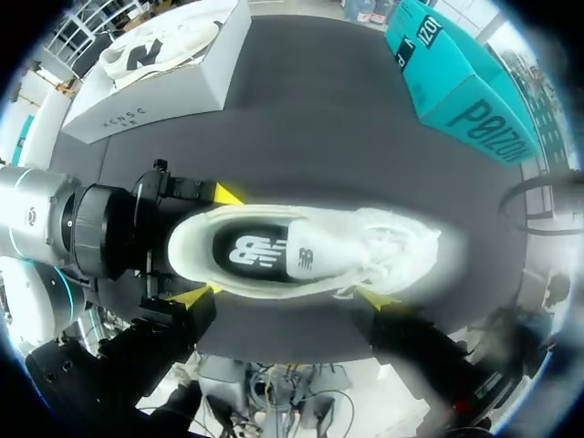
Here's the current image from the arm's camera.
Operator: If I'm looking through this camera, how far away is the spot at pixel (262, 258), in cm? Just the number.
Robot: 19.2
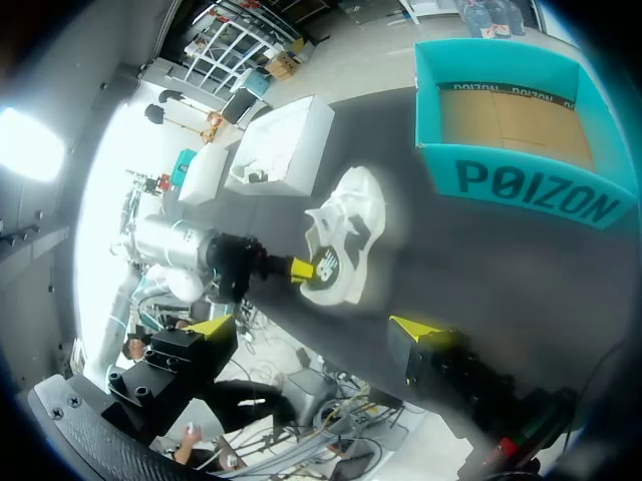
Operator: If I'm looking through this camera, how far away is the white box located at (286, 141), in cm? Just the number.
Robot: 67.3
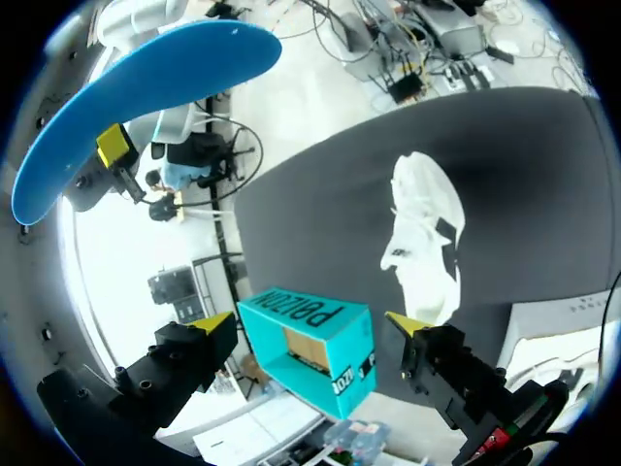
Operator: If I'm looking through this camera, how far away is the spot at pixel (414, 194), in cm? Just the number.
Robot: 27.0
